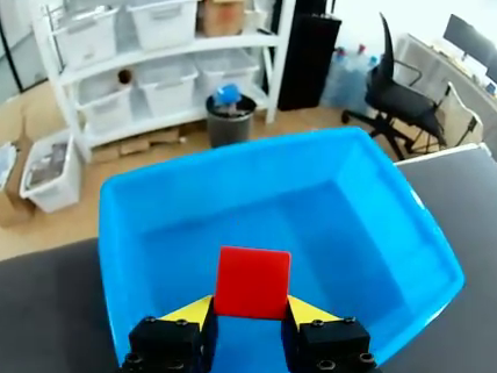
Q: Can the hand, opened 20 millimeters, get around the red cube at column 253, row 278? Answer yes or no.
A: no
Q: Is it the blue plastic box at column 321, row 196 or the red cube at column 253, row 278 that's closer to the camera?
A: the red cube
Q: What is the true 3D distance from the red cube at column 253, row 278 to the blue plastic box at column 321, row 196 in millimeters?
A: 155 millimeters
